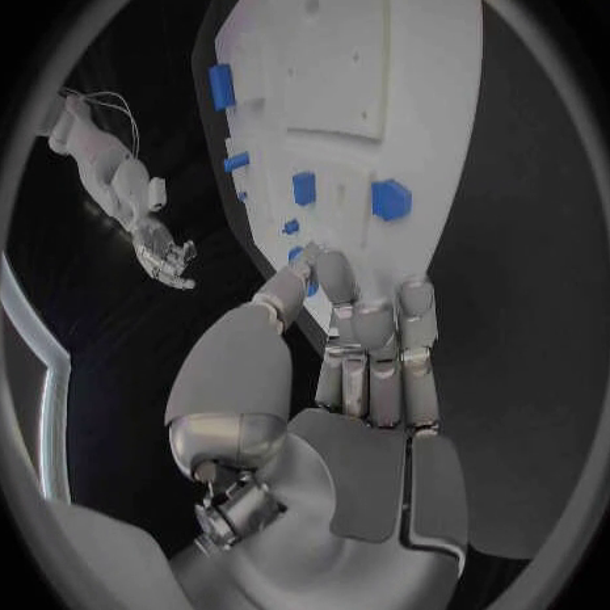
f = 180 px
(1) Taking the surface at x=423, y=164 as the reference, how far behind it is the surface at x=394, y=253 in depth? Tell me briefly.
Solution: 1.8 inches, approximately.
(2) Taking the surface at x=440, y=141 as the reference, how far behind it is the surface at x=349, y=138 in depth? Tell me briefly.
Solution: 1.7 inches, approximately.
(3) Taking the surface at x=390, y=168 as the reference, how far behind it is the surface at x=265, y=259 in depth? Tell me briefly.
Solution: 12.9 inches, approximately.
